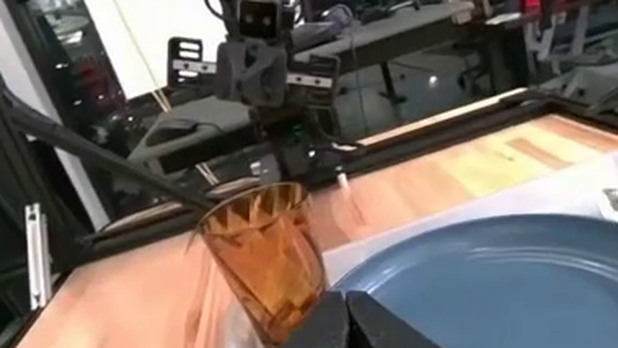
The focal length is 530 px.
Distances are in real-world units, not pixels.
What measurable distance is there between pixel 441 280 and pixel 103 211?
3.428m

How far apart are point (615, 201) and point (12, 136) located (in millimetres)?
704

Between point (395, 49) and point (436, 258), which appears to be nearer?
point (436, 258)

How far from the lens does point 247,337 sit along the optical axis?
42.5 cm

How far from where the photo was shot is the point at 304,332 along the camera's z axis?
0.269 ft

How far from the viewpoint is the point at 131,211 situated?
888 mm

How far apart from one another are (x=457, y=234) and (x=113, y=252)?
0.528 metres

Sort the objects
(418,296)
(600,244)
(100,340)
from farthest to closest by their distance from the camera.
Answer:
(100,340), (418,296), (600,244)

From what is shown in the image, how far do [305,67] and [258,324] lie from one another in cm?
30.0

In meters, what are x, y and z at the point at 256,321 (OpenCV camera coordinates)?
(-0.041, 0.115, 0.402)

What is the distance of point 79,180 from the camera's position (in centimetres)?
344.9

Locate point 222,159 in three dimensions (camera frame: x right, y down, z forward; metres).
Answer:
(-0.179, -0.028, 1.093)

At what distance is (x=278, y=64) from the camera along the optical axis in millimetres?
566

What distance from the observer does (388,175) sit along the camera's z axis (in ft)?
2.378

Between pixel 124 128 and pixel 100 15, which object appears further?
pixel 124 128

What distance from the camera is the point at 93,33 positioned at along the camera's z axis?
314.6 centimetres

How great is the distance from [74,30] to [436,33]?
295.1cm

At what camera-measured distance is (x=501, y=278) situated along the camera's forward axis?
404mm

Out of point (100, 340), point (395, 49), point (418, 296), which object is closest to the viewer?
point (418, 296)

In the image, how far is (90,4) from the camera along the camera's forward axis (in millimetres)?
2999

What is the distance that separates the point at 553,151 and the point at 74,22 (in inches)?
134.19

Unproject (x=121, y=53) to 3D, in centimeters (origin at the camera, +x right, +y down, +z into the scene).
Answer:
(-108.2, -69.0, 307.6)

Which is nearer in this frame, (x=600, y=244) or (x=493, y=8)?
(x=600, y=244)
